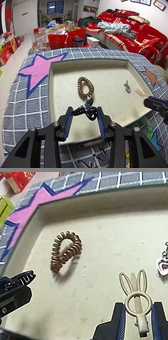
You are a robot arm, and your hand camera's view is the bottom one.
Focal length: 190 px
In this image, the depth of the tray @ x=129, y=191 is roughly 24.5 cm.
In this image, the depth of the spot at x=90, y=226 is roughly 27.2 cm.
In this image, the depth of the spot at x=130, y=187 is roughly 24.6 cm.
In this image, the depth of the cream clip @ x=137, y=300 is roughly 12.4 cm.
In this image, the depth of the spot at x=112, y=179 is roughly 34.6 cm.
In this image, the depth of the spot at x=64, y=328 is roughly 19.4 cm.
